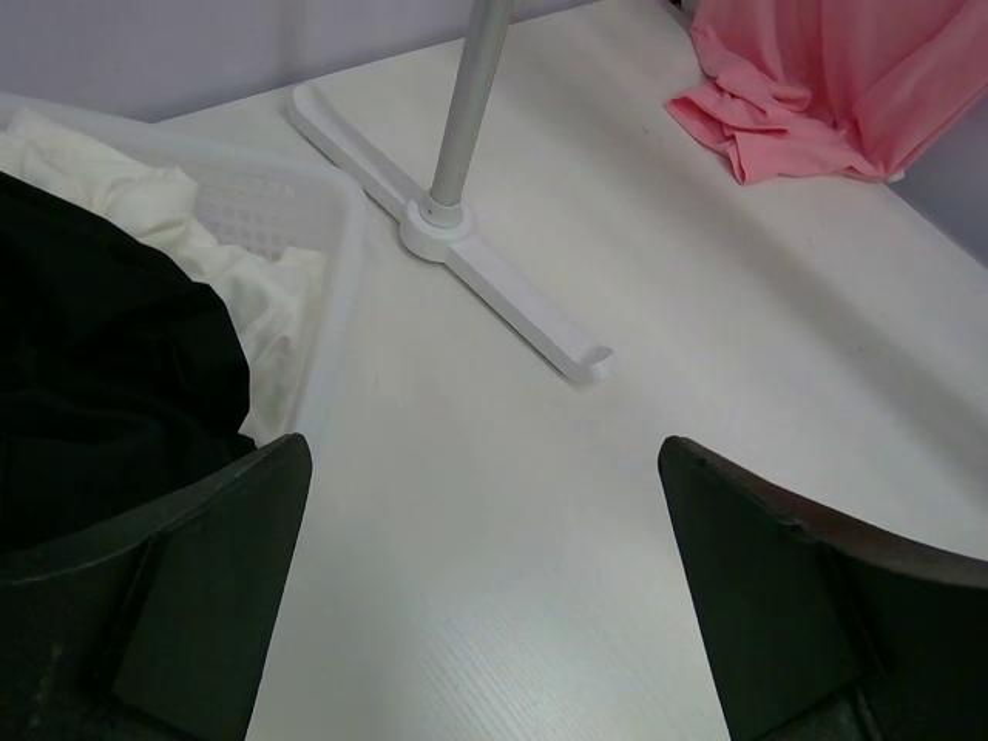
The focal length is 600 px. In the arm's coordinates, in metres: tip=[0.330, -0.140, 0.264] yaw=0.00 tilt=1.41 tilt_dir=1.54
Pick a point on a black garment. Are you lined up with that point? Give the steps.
Black garment: pixel (125, 377)
Spot straight below the gripper: (408, 620)
Gap right in the picture ≈ -0.146 m
Gap up in the picture ≈ 0.080 m
Picture right, in the arm's axes = (cos(yaw), sin(yaw)) = (cos(0.00), sin(0.00)) = (1.000, 0.000)
Picture up, in the arm's axes = (-sin(yaw), cos(yaw)) = (0.000, 1.000)
Move = gap right · picture right + gap up · picture up = -0.146 · (1.000, 0.000) + 0.080 · (0.000, 1.000) = (-0.146, 0.080) m
New position = tip + move = (0.330, -0.140) + (-0.146, 0.080) = (0.184, -0.060) m
Distance to move = √((-0.146)² + 0.080²) = 0.166 m
Lined up (within 0.02 m)? 0.166 ≥ 0.02, so no
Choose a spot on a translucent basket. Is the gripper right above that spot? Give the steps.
Translucent basket: pixel (266, 201)
Spot straight below the gripper: (408, 620)
Gap right in the picture ≈ -0.119 m
Gap up in the picture ≈ 0.239 m
Picture right, in the arm's axes = (cos(yaw), sin(yaw)) = (cos(0.00), sin(0.00)) = (1.000, 0.000)
Picture up, in the arm's axes = (-sin(yaw), cos(yaw)) = (0.000, 1.000)
Move = gap right · picture right + gap up · picture up = -0.119 · (1.000, 0.000) + 0.239 · (0.000, 1.000) = (-0.119, 0.239) m
New position = tip + move = (0.330, -0.140) + (-0.119, 0.239) = (0.211, 0.099) m
Distance to move = √((-0.119)² + 0.239²) = 0.267 m
Lined up (within 0.02 m)? 0.267 ≥ 0.02, so no
